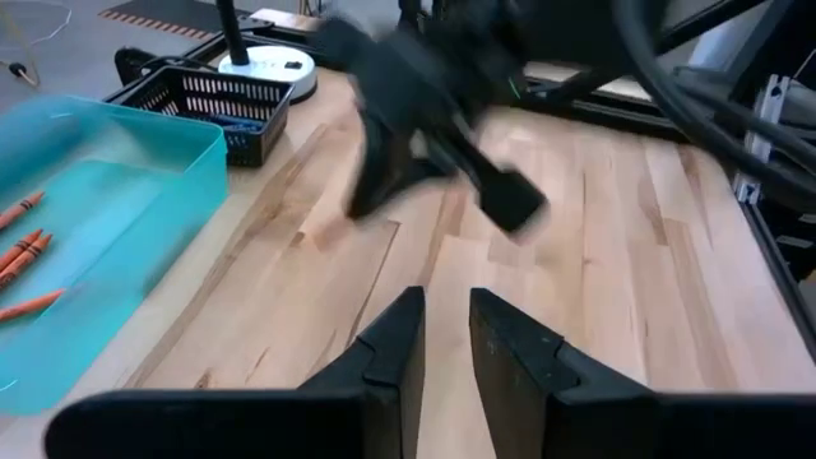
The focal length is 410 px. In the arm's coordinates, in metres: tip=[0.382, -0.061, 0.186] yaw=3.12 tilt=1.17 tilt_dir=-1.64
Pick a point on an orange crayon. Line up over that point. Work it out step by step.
Orange crayon: pixel (9, 311)
Going straight down, the gripper lands: below the image
Gap right in the image ≈ -0.277 m
Gap up in the image ≈ 0.107 m
Image right, in the arm's axes = (cos(yaw), sin(yaw)) = (cos(3.12), sin(3.12)) = (-1.000, 0.022)
Image up, in the arm's axes = (-sin(yaw), cos(yaw)) = (-0.022, -1.000)
Move = gap right * image right + gap up * image up = -0.277 * (-1.000, 0.022) + 0.107 * (-0.022, -1.000) = (0.275, -0.113) m
Target = tip + move = (0.382, -0.061) + (0.275, -0.113) = (0.657, -0.174) m
Distance to move = sqrt(0.275^2 + (-0.113)^2) = 0.297 m
Lined up already (within 0.02 m)? 0.297 >= 0.02, so no
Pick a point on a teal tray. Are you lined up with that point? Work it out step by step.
Teal tray: pixel (125, 165)
Going straight down, the gripper lands: below the image
Gap right in the image ≈ -0.285 m
Gap up in the image ≈ 0.287 m
Image right, in the arm's axes = (cos(yaw), sin(yaw)) = (cos(3.12), sin(3.12)) = (-1.000, 0.022)
Image up, in the arm's axes = (-sin(yaw), cos(yaw)) = (-0.022, -1.000)
Move = gap right * image right + gap up * image up = -0.285 * (-1.000, 0.022) + 0.287 * (-0.022, -1.000) = (0.279, -0.293) m
Target = tip + move = (0.382, -0.061) + (0.279, -0.293) = (0.661, -0.354) m
Distance to move = sqrt(0.279^2 + (-0.293)^2) = 0.405 m
Lined up (within 0.02 m)? 0.405 >= 0.02, so no
